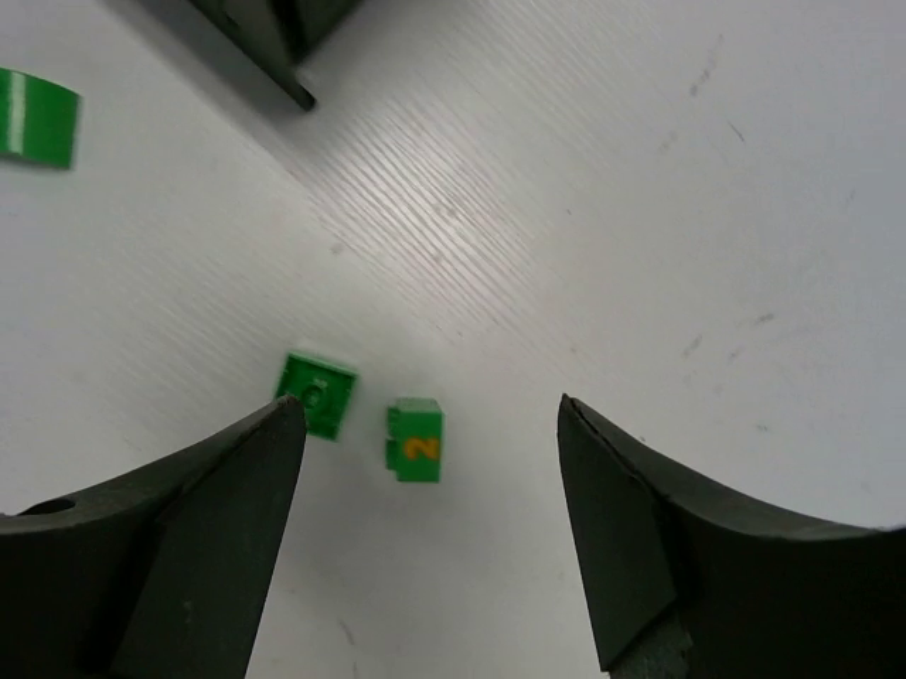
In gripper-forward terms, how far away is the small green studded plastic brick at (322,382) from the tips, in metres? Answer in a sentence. The along-axis distance from the fingertips to the small green studded plastic brick at (322,382) works out to 0.059m.
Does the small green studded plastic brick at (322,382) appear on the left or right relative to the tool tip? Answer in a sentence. To bring the tool in line with the small green studded plastic brick at (322,382), nudge it left.
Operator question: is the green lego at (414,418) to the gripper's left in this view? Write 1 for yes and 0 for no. 1
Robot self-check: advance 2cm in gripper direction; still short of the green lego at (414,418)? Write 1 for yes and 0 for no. 1
